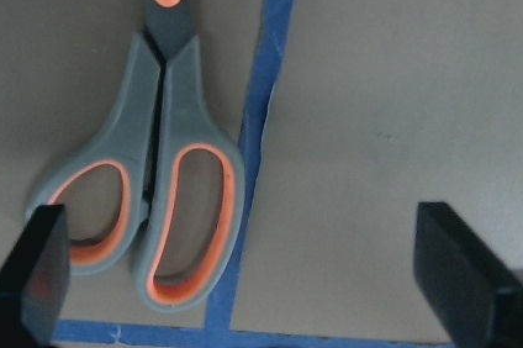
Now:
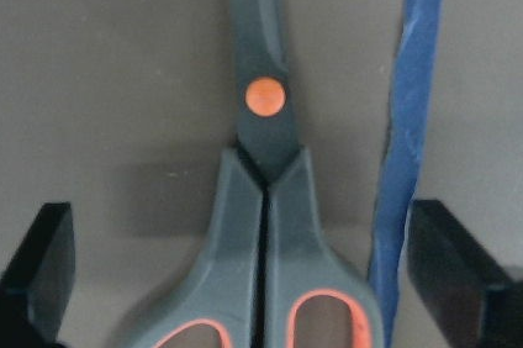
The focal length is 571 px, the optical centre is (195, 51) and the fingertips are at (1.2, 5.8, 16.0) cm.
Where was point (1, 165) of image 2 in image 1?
out of view
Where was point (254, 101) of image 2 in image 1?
out of view
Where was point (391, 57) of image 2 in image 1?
out of view
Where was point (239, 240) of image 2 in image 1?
[141, 101]
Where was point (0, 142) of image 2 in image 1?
out of view
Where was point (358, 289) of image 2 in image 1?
[227, 146]
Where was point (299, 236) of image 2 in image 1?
[186, 101]
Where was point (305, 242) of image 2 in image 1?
[190, 106]
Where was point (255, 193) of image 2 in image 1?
[156, 66]
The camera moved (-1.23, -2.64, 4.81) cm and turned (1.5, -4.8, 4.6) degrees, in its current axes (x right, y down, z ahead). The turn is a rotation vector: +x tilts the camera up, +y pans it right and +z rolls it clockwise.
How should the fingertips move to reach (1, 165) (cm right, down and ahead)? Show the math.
Match in image 1: out of view, so can't triangulate
Depth ≈ 15.2 cm
Right of the camera = (x - centre x) × depth / focal length = (1 - 195) × 15.2 / 571 = -5.2 cm
Down from the camera = (y - centre y) × depth / focal length = (165 - 51) × 15.2 / 571 = 3.0 cm
Offset = (right, down, depth) - fingertips = (-5.2, 3.0, 15.2) - (1.2, 5.8, 16.0) = (-6.4, -2.8, -0.8) cm
Between the fingers? no
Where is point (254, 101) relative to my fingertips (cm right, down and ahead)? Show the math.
Match in image 1: out of view, so can't triangulate
Depth ≈ 14.4 cm
Right of the camera = (x - centre x) × depth / focal length = (254 - 195) × 14.4 / 571 = 1.5 cm
Down from the camera = (y - centre y) × depth / focal length = (101 - 51) × 14.4 / 571 = 1.3 cm
Offset = (right, down, depth) - fingertips = (1.5, 1.3, 14.4) - (1.2, 5.8, 16.0) = (0.3, -4.5, -1.6) cm
Between the fingers? no
